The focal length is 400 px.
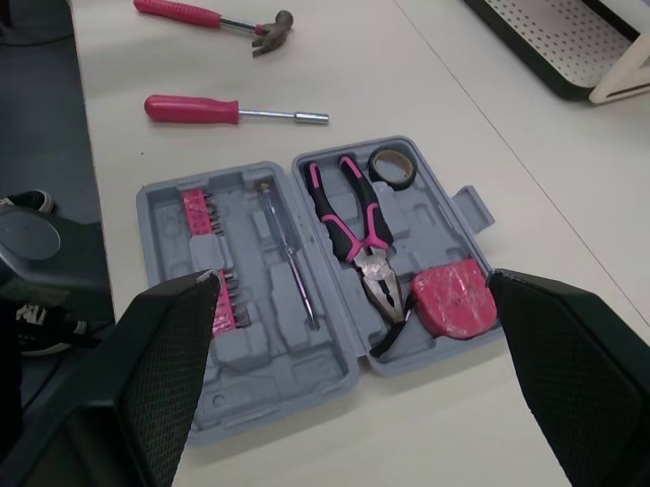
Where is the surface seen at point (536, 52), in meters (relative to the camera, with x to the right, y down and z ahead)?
(0.244, -0.223, 0.451)

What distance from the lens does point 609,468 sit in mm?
62

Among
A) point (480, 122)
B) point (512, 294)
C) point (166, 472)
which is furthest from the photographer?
point (480, 122)

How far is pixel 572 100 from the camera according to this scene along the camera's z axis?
44.9 centimetres

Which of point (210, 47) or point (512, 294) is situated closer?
point (512, 294)

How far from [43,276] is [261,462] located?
0.281 m

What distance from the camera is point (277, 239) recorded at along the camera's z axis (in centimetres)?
31.0

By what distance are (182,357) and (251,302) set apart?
20.7cm

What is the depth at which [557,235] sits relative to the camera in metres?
0.353

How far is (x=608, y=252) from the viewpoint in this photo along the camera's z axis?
0.351 meters

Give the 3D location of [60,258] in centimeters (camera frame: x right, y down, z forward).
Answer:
(-26.1, 1.3, 38.5)

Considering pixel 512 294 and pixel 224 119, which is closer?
pixel 512 294

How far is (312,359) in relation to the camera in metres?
0.266

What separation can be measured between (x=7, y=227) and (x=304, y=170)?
274 mm

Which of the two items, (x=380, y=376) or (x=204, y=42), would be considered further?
(x=204, y=42)

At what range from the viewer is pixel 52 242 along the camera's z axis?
38.5 cm

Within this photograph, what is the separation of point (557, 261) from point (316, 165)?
22.4cm

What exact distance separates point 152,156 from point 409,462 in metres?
0.321

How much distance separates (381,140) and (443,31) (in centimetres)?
24.1

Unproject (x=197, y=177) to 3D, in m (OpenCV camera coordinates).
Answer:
(-0.105, -0.056, 0.324)

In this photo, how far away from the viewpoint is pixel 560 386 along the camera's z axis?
73 millimetres

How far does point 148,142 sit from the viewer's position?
0.365 meters

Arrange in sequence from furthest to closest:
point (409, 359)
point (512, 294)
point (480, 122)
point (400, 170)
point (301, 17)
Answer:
point (301, 17), point (480, 122), point (400, 170), point (409, 359), point (512, 294)
